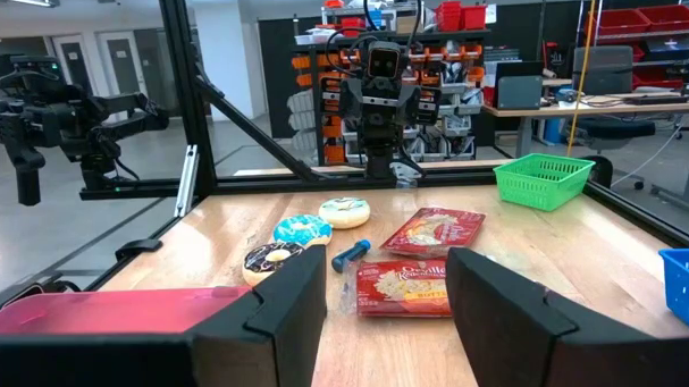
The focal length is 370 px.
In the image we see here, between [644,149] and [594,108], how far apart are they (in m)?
1.791

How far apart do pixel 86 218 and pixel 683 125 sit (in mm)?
5382

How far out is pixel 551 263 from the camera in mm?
438

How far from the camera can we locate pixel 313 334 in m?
0.088

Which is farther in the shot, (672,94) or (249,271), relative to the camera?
(672,94)

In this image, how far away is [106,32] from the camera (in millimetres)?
4127

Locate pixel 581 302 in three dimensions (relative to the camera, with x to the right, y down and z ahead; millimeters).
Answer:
(241, 111, 366)

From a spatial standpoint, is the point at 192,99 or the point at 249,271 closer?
the point at 249,271

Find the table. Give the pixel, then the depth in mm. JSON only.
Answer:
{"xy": [381, 359], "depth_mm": 315}

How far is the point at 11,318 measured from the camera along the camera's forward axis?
0.322 m

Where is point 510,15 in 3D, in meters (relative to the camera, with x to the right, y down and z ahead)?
(1.659, -1.783, 3.633)

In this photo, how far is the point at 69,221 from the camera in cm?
280.7

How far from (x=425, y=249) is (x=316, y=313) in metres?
0.401

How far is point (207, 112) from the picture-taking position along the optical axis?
73.5 cm

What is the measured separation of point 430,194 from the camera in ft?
2.259

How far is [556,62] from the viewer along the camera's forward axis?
141.05 inches

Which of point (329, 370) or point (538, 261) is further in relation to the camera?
point (538, 261)

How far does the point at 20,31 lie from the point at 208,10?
200.3 centimetres
